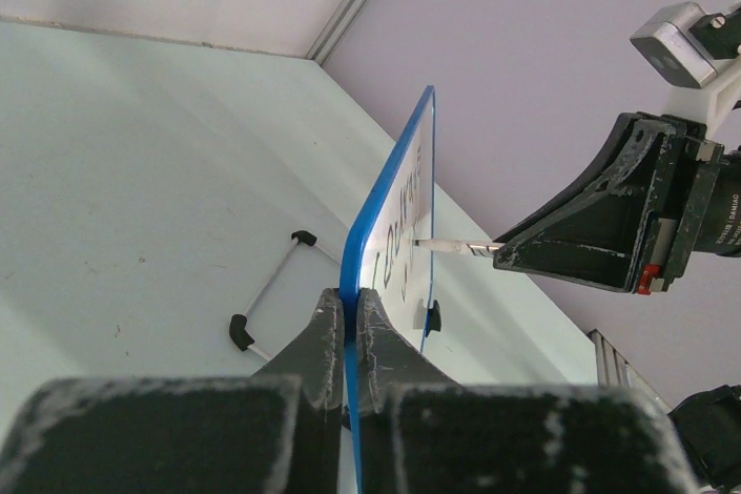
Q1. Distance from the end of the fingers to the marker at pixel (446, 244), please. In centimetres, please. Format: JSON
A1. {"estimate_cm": 17.6}

